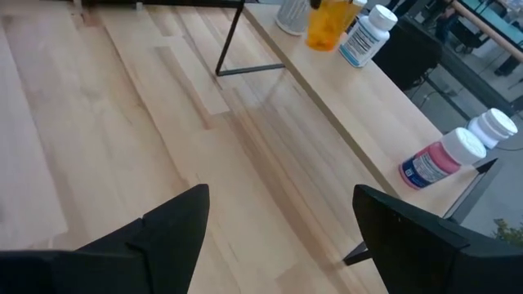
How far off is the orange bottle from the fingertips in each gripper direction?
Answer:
0.079 m to the right, 0.092 m up, 0.269 m forward.
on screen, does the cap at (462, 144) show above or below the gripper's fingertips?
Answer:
Above.
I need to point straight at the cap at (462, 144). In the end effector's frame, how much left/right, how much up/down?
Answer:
0.195 m to the right, 0.033 m down.
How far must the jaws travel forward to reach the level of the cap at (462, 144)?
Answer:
Around 0.155 m.
